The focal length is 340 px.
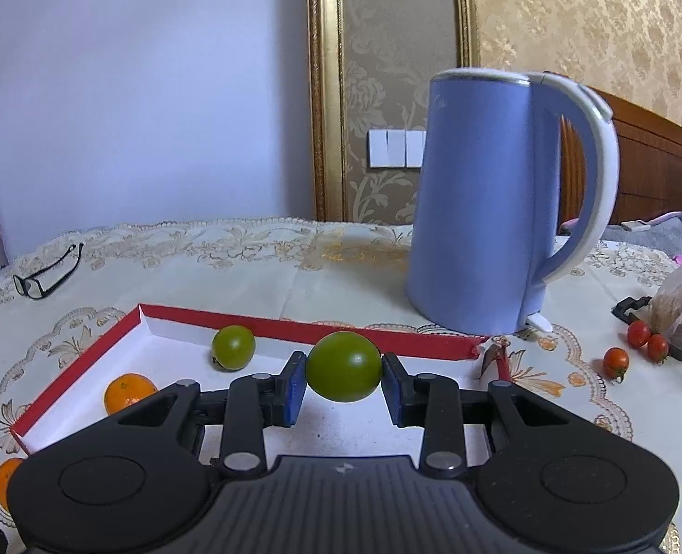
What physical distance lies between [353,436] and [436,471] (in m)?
0.17

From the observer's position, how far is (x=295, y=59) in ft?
2.40

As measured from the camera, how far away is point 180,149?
2.672 ft

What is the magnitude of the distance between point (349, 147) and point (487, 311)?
1.936 ft

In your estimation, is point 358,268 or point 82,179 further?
point 82,179

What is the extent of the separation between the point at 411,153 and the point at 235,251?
19.84 inches

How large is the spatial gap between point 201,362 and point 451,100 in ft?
0.99

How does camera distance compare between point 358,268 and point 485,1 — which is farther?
point 485,1

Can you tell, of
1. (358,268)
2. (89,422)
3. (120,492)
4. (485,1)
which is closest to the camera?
(120,492)

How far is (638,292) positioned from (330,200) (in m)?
0.66

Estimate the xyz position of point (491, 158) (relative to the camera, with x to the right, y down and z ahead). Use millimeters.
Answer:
(117, -92, 238)

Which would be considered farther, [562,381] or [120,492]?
[562,381]

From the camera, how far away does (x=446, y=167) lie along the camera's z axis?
10.50 inches

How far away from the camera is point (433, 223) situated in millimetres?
295

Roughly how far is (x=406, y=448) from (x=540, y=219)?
203mm

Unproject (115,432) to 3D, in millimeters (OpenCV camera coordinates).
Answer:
(-49, 33, 57)

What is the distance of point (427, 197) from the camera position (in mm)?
300

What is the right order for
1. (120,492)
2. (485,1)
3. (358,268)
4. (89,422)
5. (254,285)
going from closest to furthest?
1. (120,492)
2. (89,422)
3. (254,285)
4. (358,268)
5. (485,1)

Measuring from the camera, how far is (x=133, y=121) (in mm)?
764

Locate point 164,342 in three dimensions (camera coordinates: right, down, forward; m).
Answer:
(-0.168, 0.062, 0.292)

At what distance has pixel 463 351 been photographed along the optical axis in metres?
0.24

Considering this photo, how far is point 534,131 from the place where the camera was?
0.726 feet

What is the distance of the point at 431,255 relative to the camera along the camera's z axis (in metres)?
0.31
